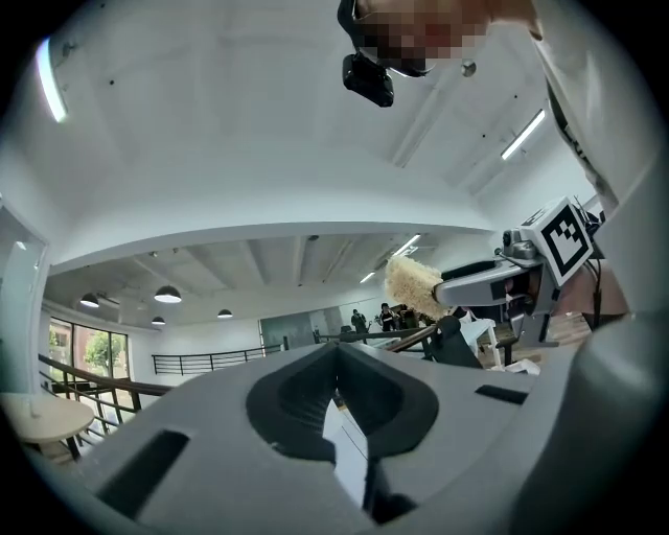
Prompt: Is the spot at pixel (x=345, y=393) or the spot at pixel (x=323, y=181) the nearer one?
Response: The spot at pixel (x=345, y=393).

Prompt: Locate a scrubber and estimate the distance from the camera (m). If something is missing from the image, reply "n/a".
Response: (x=409, y=287), 0.16 m

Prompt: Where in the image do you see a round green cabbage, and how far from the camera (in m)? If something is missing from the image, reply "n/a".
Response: n/a

